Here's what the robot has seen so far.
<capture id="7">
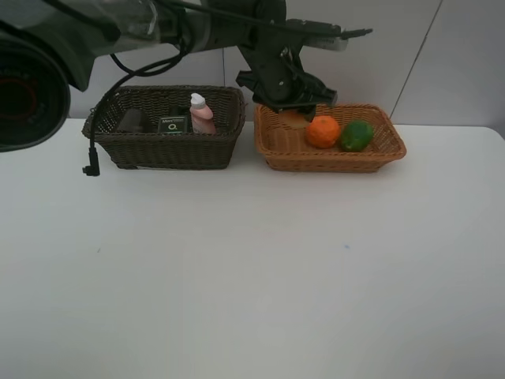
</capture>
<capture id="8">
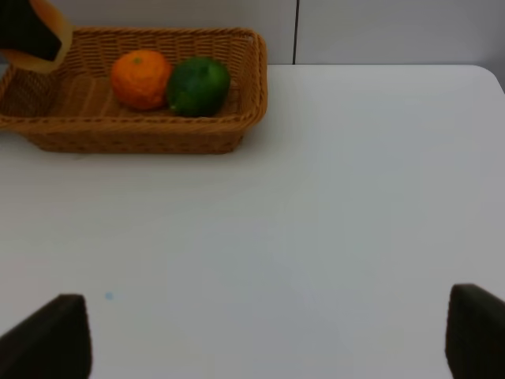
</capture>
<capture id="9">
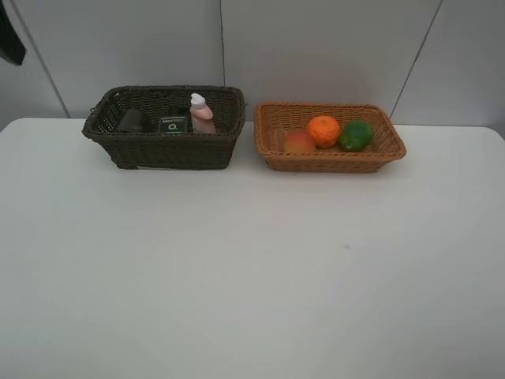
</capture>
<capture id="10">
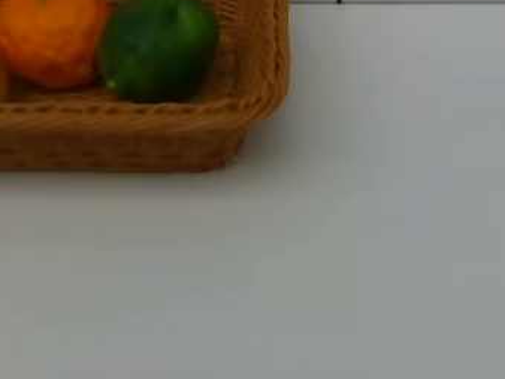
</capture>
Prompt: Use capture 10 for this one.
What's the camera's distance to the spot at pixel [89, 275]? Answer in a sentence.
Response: The camera depth at the spot at pixel [89, 275] is 495 millimetres.

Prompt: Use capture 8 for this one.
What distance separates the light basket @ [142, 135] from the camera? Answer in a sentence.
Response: The image puts the light basket @ [142, 135] at a depth of 511 millimetres.

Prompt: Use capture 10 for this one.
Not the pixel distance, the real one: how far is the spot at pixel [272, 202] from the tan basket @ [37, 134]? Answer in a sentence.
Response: The Euclidean distance from the spot at pixel [272, 202] to the tan basket @ [37, 134] measures 138 millimetres.

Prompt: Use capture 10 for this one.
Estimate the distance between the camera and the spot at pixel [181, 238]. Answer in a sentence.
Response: The distance between the camera and the spot at pixel [181, 238] comes out to 513 millimetres.

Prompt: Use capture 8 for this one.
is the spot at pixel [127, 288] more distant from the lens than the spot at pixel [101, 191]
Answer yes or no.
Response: No.

